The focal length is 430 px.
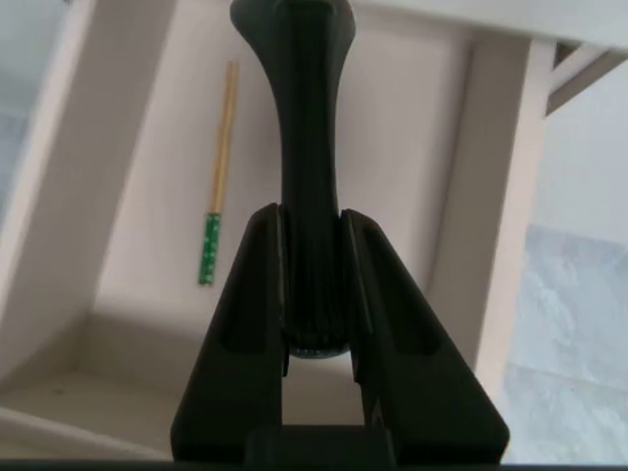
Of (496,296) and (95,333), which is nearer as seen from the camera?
(496,296)

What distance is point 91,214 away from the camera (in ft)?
1.221

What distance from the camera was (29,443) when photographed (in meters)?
0.268

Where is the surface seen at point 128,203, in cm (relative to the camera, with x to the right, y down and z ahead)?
(-18.9, -3.2, 42.5)

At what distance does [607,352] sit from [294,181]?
89.3 cm

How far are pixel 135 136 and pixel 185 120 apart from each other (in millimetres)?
53

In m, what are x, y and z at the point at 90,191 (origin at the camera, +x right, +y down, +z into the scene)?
(-0.195, -0.038, 0.361)

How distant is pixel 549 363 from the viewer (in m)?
0.810

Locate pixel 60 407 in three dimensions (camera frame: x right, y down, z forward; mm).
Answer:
(-191, 129, 309)

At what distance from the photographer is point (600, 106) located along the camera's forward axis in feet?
1.231

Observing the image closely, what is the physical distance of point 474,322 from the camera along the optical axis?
0.319m

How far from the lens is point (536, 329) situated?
811 millimetres

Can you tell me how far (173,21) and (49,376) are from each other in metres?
0.373

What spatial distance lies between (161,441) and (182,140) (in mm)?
284

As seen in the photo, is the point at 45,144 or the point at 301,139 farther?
the point at 45,144

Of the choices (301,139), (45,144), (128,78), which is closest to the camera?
(301,139)

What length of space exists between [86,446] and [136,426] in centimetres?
4.2

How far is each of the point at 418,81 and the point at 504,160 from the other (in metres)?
0.175

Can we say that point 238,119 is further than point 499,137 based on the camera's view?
Yes

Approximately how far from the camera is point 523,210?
310 mm

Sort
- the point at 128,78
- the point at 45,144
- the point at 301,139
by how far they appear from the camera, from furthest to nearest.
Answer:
the point at 128,78 > the point at 45,144 > the point at 301,139

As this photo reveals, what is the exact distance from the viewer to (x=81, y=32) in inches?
12.07

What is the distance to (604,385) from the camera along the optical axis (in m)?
0.811
